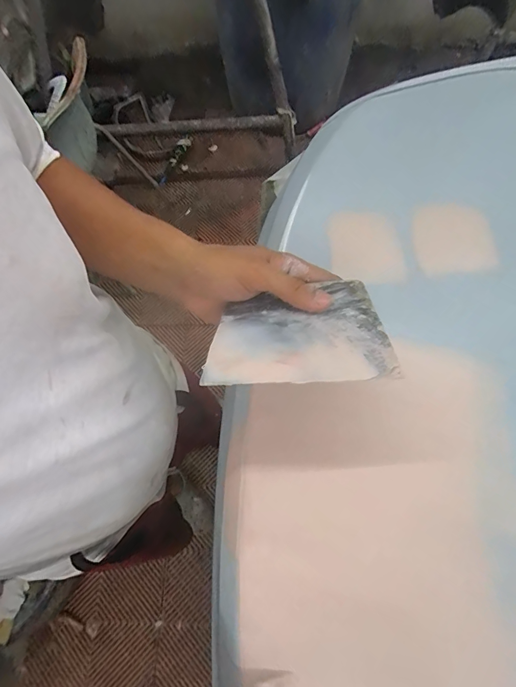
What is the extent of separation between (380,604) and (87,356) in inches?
12.47

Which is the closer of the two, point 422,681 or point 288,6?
point 422,681

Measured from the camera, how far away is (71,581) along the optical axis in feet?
4.09

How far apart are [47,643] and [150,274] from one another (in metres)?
1.41

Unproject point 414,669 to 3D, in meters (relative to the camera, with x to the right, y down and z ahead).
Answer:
(0.123, 0.257, 0.308)

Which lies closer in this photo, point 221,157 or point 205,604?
point 205,604

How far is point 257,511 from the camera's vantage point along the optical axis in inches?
13.71

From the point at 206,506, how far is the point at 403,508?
1.09m

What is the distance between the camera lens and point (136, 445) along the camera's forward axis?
0.36m

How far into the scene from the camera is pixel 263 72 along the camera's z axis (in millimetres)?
1471

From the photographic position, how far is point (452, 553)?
0.33m

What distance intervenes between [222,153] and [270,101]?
14.56 inches

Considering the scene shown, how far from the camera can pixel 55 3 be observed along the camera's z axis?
5.064ft

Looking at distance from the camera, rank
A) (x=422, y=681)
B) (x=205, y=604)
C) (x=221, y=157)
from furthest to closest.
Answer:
(x=221, y=157), (x=205, y=604), (x=422, y=681)

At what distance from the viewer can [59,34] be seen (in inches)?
66.18

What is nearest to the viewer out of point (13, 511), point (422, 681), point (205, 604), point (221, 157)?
point (13, 511)

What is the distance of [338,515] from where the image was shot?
345 millimetres

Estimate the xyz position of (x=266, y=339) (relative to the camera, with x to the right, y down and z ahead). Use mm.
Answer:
(7, -3, 311)

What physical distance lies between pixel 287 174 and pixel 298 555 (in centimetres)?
54.6

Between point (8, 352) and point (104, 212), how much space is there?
0.19 m

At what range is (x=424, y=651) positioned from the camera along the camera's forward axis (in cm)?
31.0

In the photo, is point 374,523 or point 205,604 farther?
point 205,604

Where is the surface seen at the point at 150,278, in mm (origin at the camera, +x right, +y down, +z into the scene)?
(-100, -61, 366)
